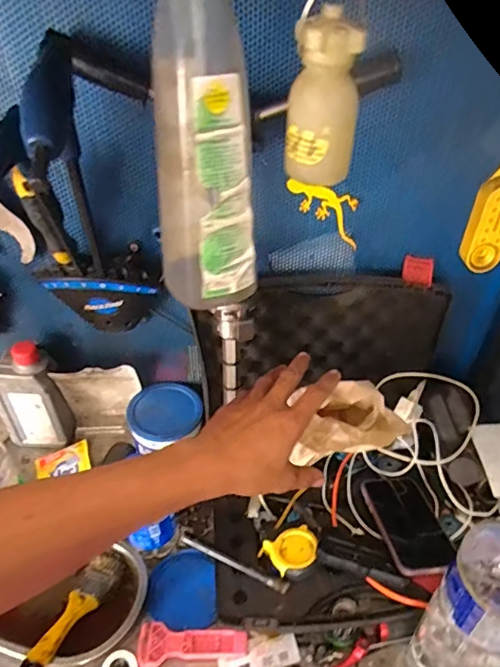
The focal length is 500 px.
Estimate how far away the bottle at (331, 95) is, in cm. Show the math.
Edges: (334, 4), (313, 185)
Actual size ≈ 10.5 cm
Size in pixels = sqrt((334 - 313)^2 + (185 - 4)^2) = 182 px
Depth = focal length * actual size / size in pixels = 500 * 10.5 / 182 = 28.8 cm
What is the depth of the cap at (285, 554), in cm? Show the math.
Edges: (259, 556), (310, 530)
Actual size ≈ 6.7 cm
Size in pixels = sqrt((310 - 259)^2 + (556 - 530)^2) = 57 px
Depth = focal length * actual size / size in pixels = 500 * 6.7 / 57 = 58.8 cm
